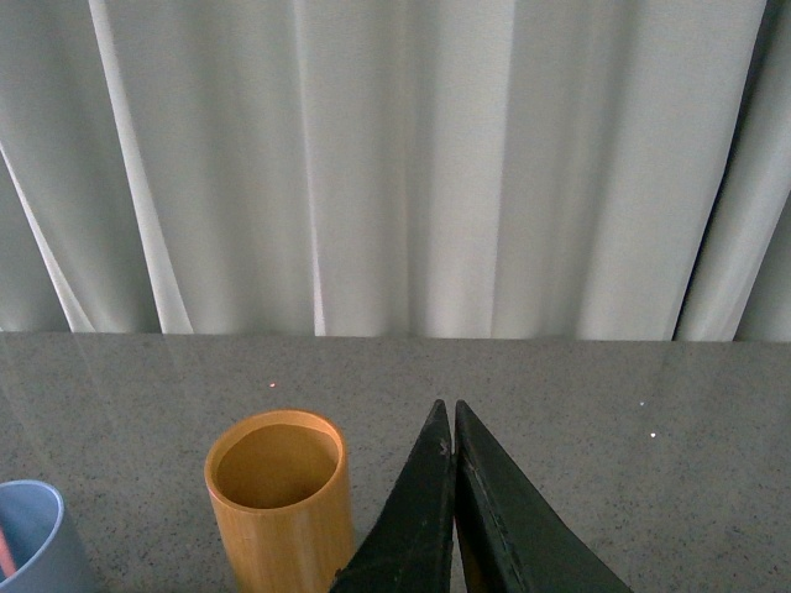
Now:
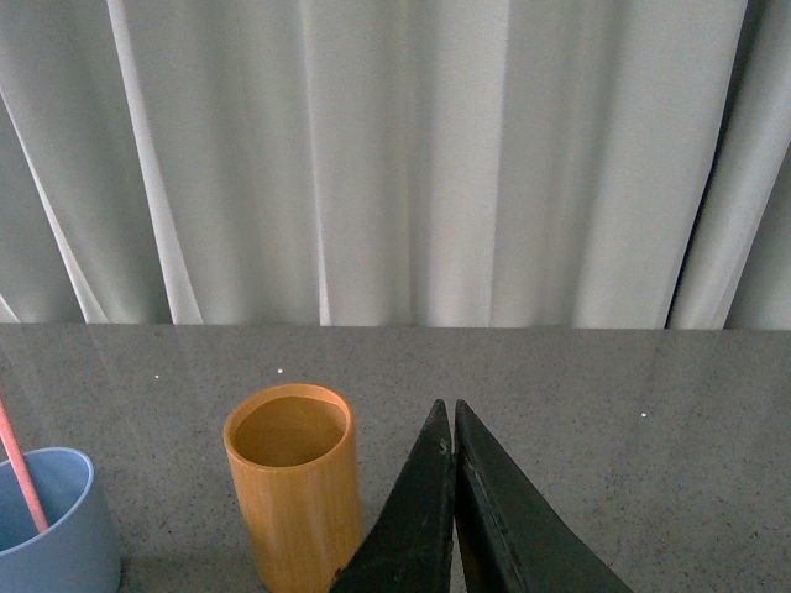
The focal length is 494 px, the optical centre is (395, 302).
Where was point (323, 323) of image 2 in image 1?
[318, 332]
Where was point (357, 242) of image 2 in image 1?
[353, 250]
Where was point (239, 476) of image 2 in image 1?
[221, 517]
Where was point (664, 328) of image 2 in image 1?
[671, 339]
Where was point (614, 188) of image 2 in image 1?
[622, 195]
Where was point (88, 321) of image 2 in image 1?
[73, 330]
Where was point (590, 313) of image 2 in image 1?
[595, 324]
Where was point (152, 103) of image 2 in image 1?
[137, 104]
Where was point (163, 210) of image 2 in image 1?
[150, 216]
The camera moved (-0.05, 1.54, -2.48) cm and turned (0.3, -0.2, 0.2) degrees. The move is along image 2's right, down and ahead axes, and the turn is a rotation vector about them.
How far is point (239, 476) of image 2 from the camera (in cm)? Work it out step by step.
Same point in image 1: (221, 517)
Lens distortion: small
Corrected for the turn = (221, 517) rotated by (-0.3, 0.2, -0.2) degrees = (223, 520)
Disparity in y = 520 - 476 = 44 px
Pixels from centre = 520 - 302 = 218 px
Depth = (focal length * move down - pixels from centre * move ahead) / disparity = (494 * 1.54 - 218 * (-2.48)) / 44 = (760.76 - (-540.64)) / 44 = 1301.4 / 44 = 29.6 cm
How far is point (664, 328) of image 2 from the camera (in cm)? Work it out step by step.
Same point in image 1: (671, 339)
Lens distortion: small
Corrected for the turn = (671, 339) rotated by (-0.3, 0.2, -0.2) degrees = (674, 341)
Disparity in y = 341 - 328 = 13 px
Pixels from centre = 341 - 302 = 39 px
Depth = (focal length * move down - pixels from centre * move ahead) / disparity = (494 * 1.54 - 39 * (-2.48)) / 13 = (760.76 - (-96.72)) / 13 = 857.48 / 13 = 66.0 cm
